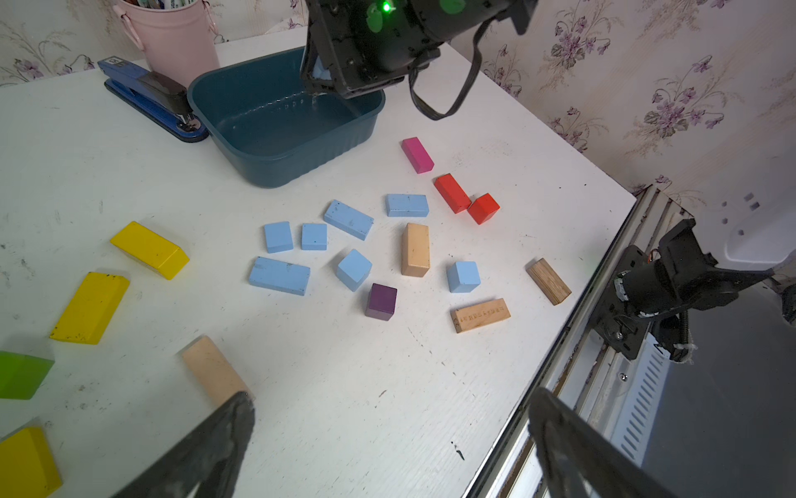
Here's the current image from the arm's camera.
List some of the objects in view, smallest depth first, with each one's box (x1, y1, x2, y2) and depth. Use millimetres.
yellow block: [50, 272, 130, 344], 254 mm
wooden block: [182, 336, 251, 407], 258 mm
yellow block: [110, 222, 189, 280], 281 mm
blue block: [249, 257, 310, 296], 313 mm
purple cube: [365, 283, 397, 321], 314 mm
blue block: [336, 249, 372, 291], 325 mm
blue block: [264, 222, 294, 254], 337 mm
wooden block: [451, 298, 511, 333], 345 mm
blue stapler: [98, 56, 209, 142], 347 mm
wooden block: [401, 223, 430, 277], 348 mm
blue block: [447, 261, 481, 293], 352 mm
pink bucket: [113, 0, 220, 88], 355 mm
blue block: [324, 200, 374, 240], 370 mm
wooden block: [527, 258, 571, 305], 396 mm
blue block: [386, 194, 429, 217], 401 mm
dark teal plastic bin: [188, 48, 385, 188], 430 mm
red block: [434, 173, 471, 213], 434 mm
pink block: [401, 137, 434, 174], 451 mm

